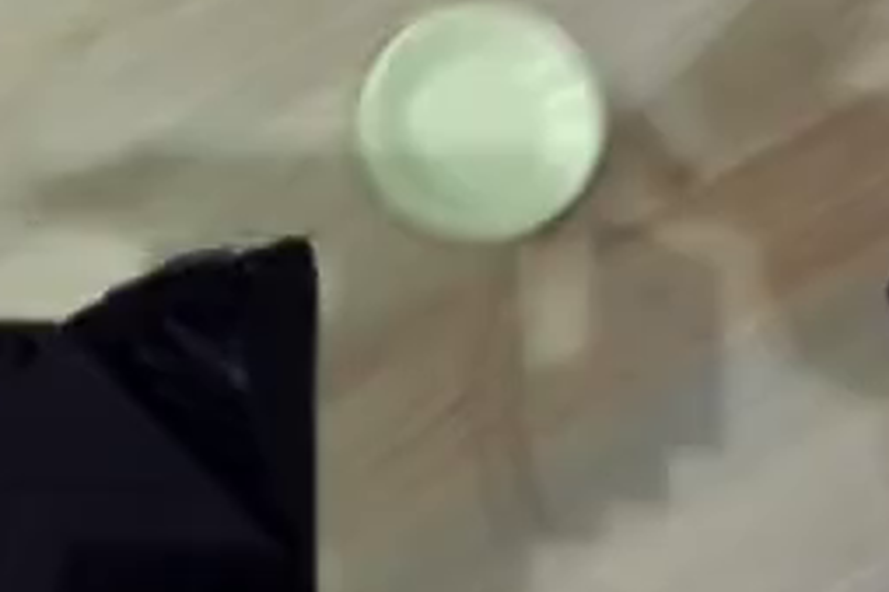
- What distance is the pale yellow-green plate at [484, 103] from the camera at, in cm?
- Around 42.7 centimetres.
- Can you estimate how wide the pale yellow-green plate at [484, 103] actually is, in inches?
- I'd estimate 3.2 inches.
